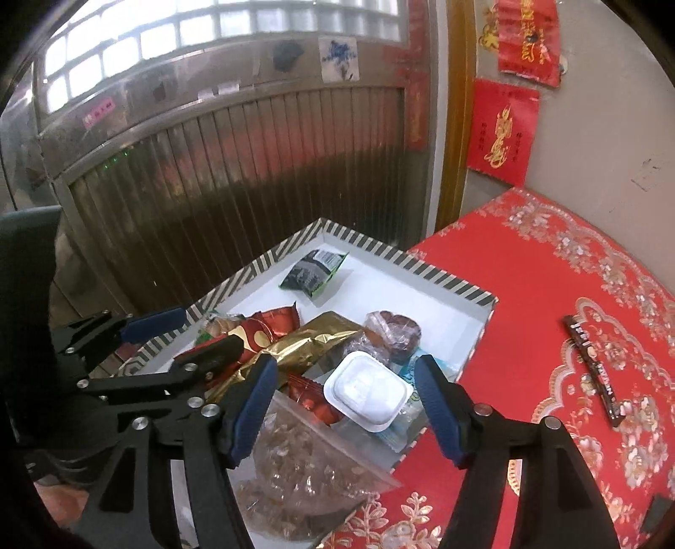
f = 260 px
- If you stretched a string from the point at (492, 214) straight to the point at (475, 376), how long would it be?
[1] 53.6 centimetres [2] 31.6 centimetres
- 2
- Is the separation between the point at (492, 214) and the camera under 60 centimetres?
[1] No [2] Yes
- 2
- Please report the distance between the lens and the point at (400, 211).
[1] 63.1 centimetres [2] 36.8 centimetres
- 1
- How far away does the point at (475, 376) sit from the point where this was shot?
[1] 5.5 centimetres [2] 19.9 centimetres [3] 2.9 centimetres [4] 10.5 centimetres
- 2
